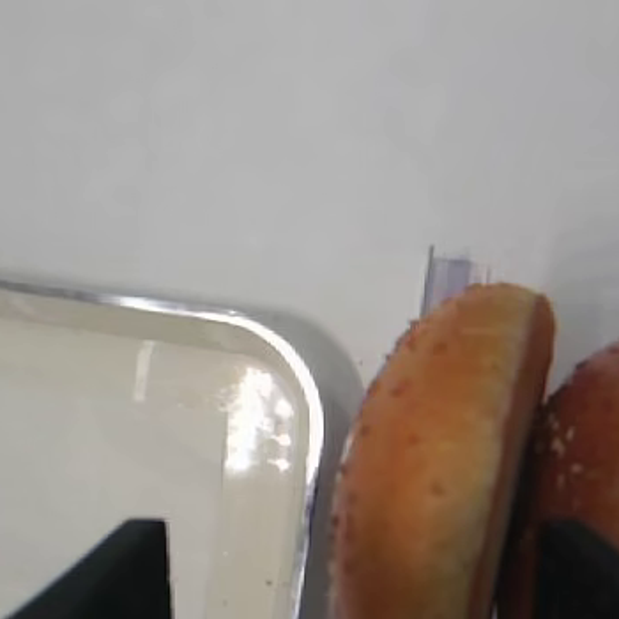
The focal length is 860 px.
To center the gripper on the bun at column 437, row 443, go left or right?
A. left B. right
B
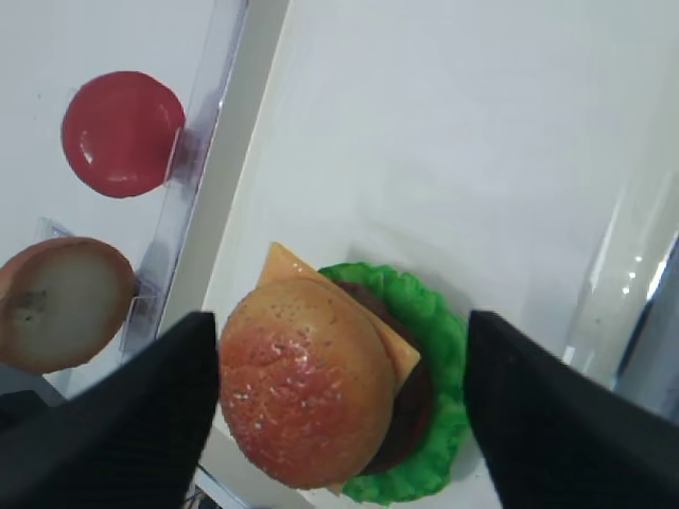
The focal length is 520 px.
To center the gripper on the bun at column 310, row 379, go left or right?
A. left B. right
A
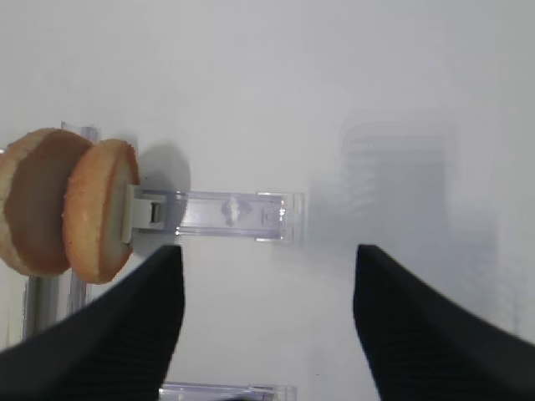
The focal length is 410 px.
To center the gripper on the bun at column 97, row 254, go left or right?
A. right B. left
B
